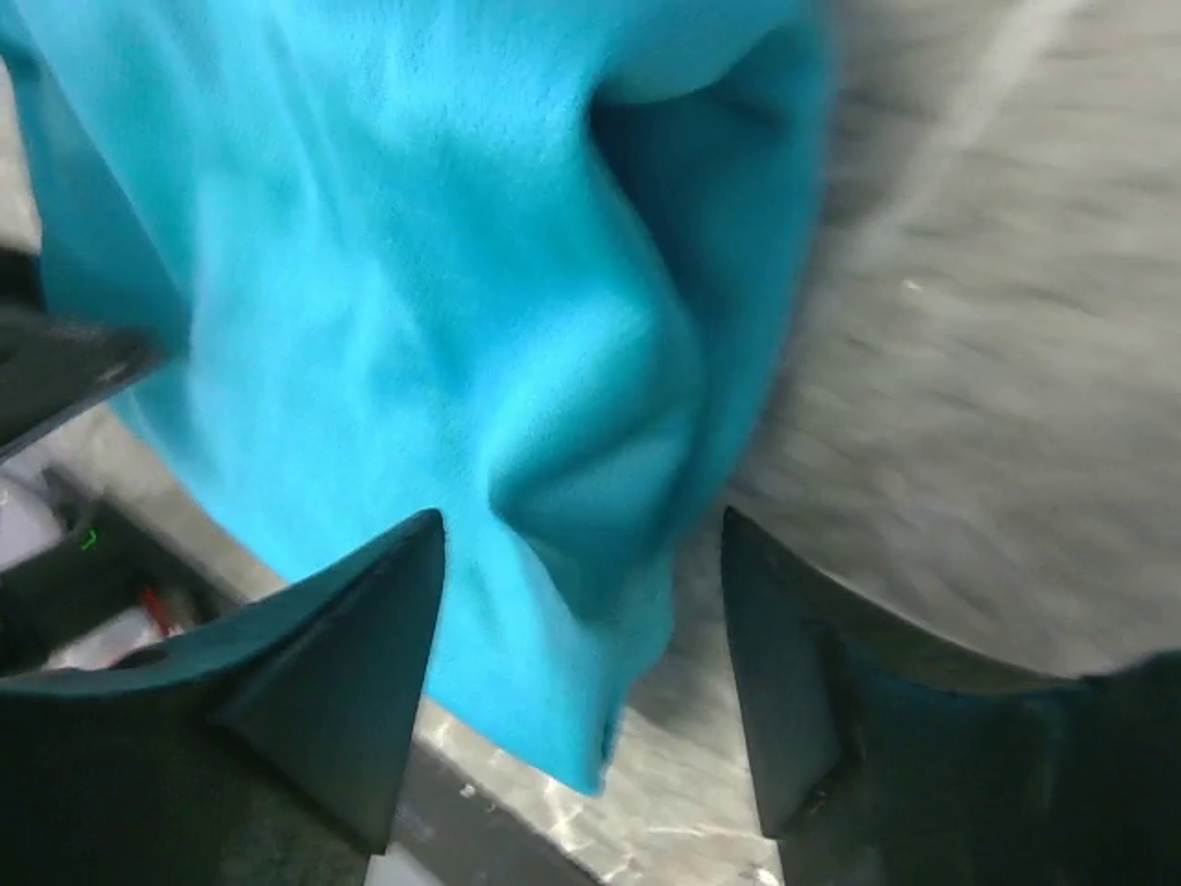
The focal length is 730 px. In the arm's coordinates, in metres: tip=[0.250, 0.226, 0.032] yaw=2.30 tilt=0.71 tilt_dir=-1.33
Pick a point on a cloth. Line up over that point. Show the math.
Cloth: pixel (462, 253)
Going straight down, the gripper lands at: (578, 529)
Error right in the picture: about -0.021 m
Error up in the picture: about 0.055 m
Picture right, in the arm's axes = (cos(yaw), sin(yaw)) = (cos(2.30), sin(2.30)) = (-0.666, 0.746)
Picture up, in the arm's axes = (-sin(yaw), cos(yaw)) = (-0.746, -0.666)
Move = error right * picture right + error up * picture up = -0.021 * (-0.666, 0.746) + 0.055 * (-0.746, -0.666) = (-0.027, -0.052) m
Goal = tip + move = (0.250, 0.226) + (-0.027, -0.052) = (0.223, 0.174) m
Length of the move = sqrt((-0.027)^2 + (-0.052)^2) = 0.059 m
Already lined up (within 0.02 m)? 0.059 >= 0.02, so no
